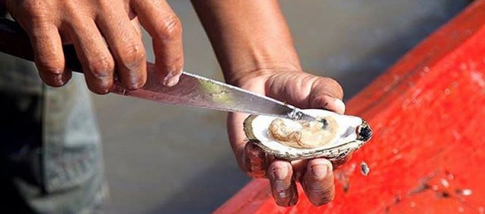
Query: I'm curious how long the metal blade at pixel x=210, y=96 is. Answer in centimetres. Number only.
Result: 13.2
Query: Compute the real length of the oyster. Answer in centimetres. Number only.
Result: 8.7
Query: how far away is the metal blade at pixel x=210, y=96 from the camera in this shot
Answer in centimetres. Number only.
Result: 86.9
